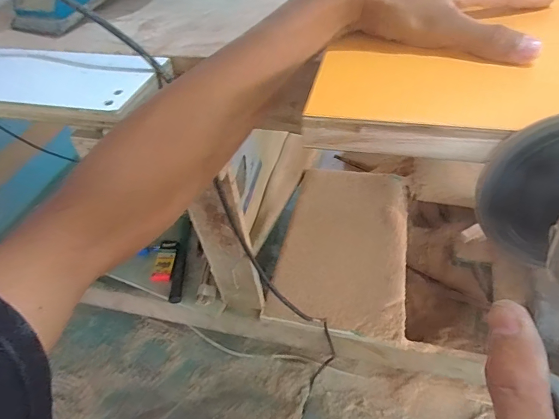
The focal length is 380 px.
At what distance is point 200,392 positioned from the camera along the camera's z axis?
928mm

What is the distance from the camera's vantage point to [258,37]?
9.61 inches

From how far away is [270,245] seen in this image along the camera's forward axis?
3.887 ft

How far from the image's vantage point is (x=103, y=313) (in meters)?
1.116

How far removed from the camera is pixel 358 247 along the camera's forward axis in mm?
869

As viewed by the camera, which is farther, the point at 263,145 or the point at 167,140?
the point at 263,145

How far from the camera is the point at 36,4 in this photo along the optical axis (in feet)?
1.238

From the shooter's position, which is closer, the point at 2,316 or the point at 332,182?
the point at 2,316

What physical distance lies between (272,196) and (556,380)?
891 millimetres

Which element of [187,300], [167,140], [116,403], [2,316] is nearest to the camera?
[2,316]

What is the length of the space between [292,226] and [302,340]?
0.841 ft

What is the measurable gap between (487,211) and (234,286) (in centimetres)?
60.9

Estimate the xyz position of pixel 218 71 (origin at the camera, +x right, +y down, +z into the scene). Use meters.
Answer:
(-0.040, -0.091, 0.243)

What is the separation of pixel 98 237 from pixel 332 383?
786mm

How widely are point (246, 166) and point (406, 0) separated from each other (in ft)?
1.912

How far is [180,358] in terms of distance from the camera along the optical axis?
3.240 feet

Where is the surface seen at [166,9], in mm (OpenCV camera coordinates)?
(-125, -223, 408)

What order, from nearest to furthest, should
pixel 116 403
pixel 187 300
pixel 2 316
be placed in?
pixel 2 316
pixel 187 300
pixel 116 403

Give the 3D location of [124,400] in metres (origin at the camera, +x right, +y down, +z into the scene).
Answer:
(-0.355, 0.433, 0.940)

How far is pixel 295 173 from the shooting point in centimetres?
108.6

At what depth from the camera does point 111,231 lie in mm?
249

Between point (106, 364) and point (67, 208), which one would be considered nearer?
point (67, 208)

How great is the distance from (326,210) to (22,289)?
772 millimetres
